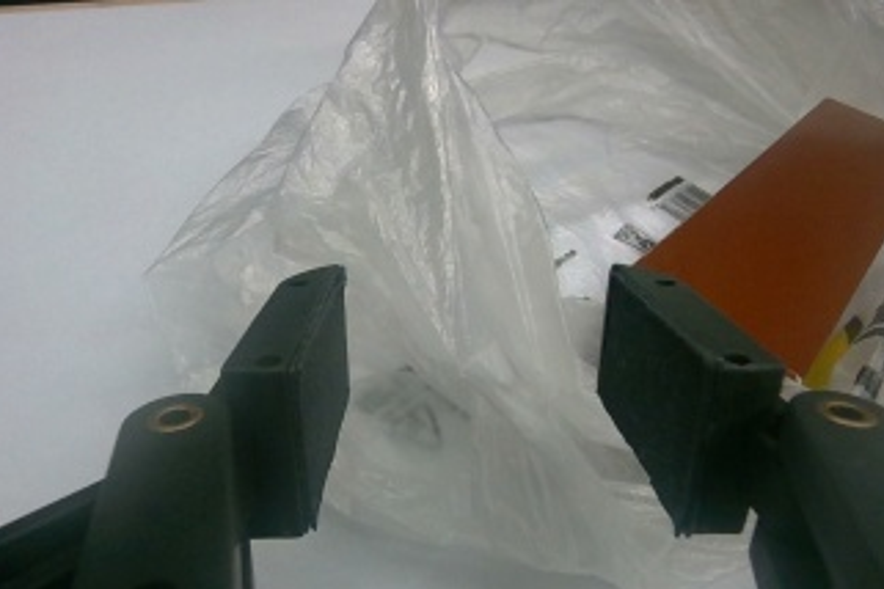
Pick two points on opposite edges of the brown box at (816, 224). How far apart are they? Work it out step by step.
Real span ≈ 4.9 cm
Edge pixels: (741, 172), (872, 263)
Apparent span = √((872 - 741)² + (263 - 172)²) = 160 px
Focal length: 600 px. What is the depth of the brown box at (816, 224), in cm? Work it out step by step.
Depth = focal length × real span / apparent span = 600 × 4.9 / 160 = 18.4 cm
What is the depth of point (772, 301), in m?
0.154
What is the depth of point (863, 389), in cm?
14.9
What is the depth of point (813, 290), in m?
0.160
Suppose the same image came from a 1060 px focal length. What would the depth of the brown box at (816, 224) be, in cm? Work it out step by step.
Depth = focal length × real span / apparent span = 1060 × 4.9 / 160 = 32.5 cm
